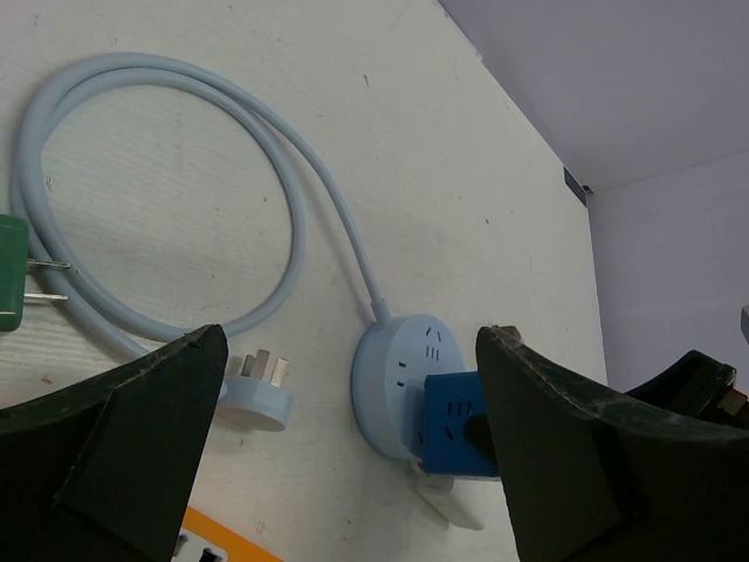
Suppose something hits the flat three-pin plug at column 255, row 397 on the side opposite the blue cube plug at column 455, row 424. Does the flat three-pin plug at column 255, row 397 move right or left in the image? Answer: Right.
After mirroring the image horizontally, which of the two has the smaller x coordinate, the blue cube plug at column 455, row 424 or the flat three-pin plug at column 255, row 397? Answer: The blue cube plug.
